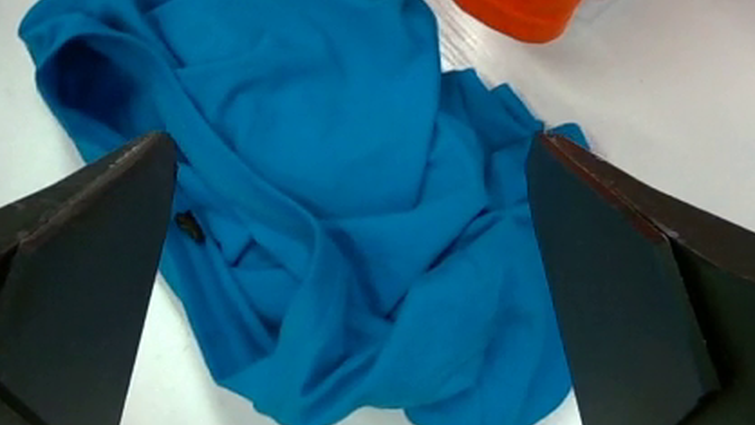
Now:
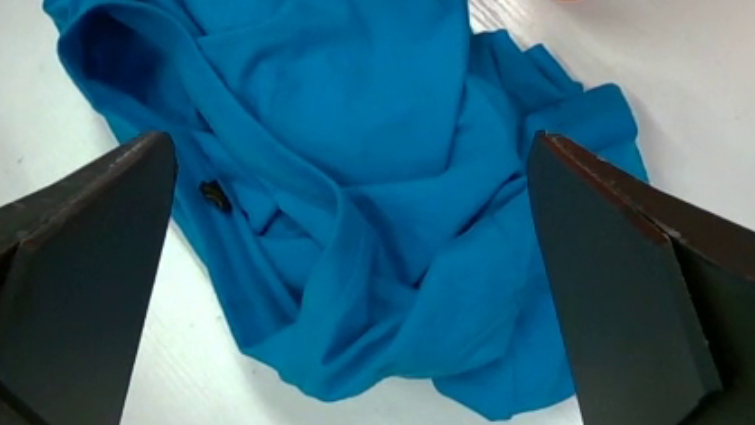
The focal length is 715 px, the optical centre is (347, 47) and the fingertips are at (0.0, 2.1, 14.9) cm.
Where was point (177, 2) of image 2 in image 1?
[156, 33]
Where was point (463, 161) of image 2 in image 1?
[434, 196]
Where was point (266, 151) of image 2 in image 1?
[243, 182]
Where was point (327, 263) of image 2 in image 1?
[306, 294]
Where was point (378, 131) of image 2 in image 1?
[352, 165]
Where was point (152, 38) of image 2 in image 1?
[128, 68]
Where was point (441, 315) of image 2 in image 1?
[416, 346]
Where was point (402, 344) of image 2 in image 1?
[378, 374]
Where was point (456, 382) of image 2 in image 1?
[426, 412]
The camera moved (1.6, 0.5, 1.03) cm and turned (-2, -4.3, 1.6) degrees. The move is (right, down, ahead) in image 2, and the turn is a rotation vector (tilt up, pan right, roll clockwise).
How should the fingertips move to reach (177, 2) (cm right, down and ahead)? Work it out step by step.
In image 1: (156, 33)
Lens distortion: small
With the camera's turn undone = (156, 33) rotated by (2, 4.3, -1.6) degrees = (212, 13)
Parallax in x = 212 - 177 = 35 px
Pixels from centre = 212 - 347 = -135 px
Depth = (focal length · move right - pixels from centre · move ahead) / parallax = (715 · 1.6 - (-135) · 1.03) / 35 = (1144 - (-139.05)) / 35 = 1283.05 / 35 = 36.7 cm
Right of the camera = (x - centre x) · depth / focal length = (177 - 347) · 36.7 / 715 = -8.7 cm
Down from the camera = (y - centre y) · depth / focal length = (2 - 47) · 36.7 / 715 = -2.3 cm
Offset = (right, down, depth) - fingertips = (-8.7, -2.3, 36.7) - (0.0, 2.1, 14.9) = (-8.7, -4.4, 21.8) cm
Would the fingertips close on that exact spot? no
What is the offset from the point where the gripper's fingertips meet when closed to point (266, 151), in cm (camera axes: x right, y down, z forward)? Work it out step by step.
In image 1: (243, 182)
Lens distortion: small
With the camera's turn undone = (243, 182) rotated by (2, 4.3, -1.6) degrees = (301, 157)
Parallax in x = 301 - 266 = 35 px
Pixels from centre = 301 - 347 = -46 px
Depth = (focal length · move right - pixels from centre · move ahead) / parallax = (715 · 1.6 - (-46) · 1.03) / 35 = (1144 - (-47.38)) / 35 = 1191.38 / 35 = 34.0 cm
Right of the camera = (x - centre x) · depth / focal length = (266 - 347) · 34.0 / 715 = -3.9 cm
Down from the camera = (y - centre y) · depth / focal length = (151 - 47) · 34.0 / 715 = 4.9 cm
Offset = (right, down, depth) - fingertips = (-3.9, 4.9, 34.0) - (0.0, 2.1, 14.9) = (-3.9, 2.8, 19.1) cm
Would the fingertips close on that exact spot? no
